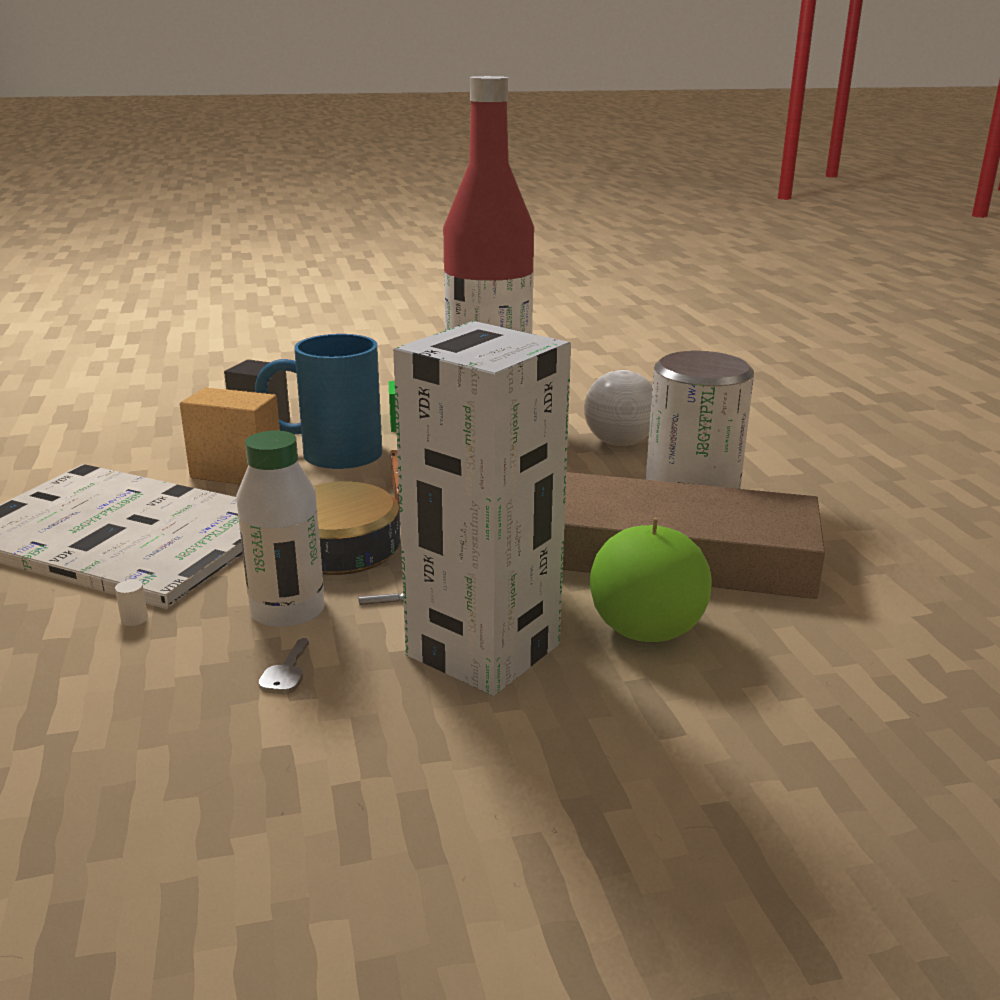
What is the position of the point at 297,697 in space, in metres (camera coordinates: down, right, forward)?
(0.111, -0.113, 0.568)

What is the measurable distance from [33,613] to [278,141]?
2647mm

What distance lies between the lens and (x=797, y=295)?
1390 mm

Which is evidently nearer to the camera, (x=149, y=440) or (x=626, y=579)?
(x=626, y=579)

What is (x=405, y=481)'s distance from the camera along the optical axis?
552 mm

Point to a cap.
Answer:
(131, 602)

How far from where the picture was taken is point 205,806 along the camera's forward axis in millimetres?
489

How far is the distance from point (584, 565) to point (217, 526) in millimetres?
266

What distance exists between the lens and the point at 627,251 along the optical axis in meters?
1.641

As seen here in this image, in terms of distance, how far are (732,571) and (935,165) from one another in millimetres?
2352

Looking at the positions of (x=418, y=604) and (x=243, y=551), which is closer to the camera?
(x=418, y=604)

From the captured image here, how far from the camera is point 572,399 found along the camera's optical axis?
100.9 centimetres

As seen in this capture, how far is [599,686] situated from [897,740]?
16.1 centimetres

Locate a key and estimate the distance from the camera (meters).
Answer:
[285,672], 0.583 meters

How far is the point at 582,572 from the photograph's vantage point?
2.286 feet

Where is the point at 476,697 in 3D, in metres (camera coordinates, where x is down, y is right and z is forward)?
(0.111, -0.013, 0.569)

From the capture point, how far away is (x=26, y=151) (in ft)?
9.052

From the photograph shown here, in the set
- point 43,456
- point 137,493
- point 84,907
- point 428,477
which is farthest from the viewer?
point 43,456

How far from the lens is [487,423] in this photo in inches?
19.71
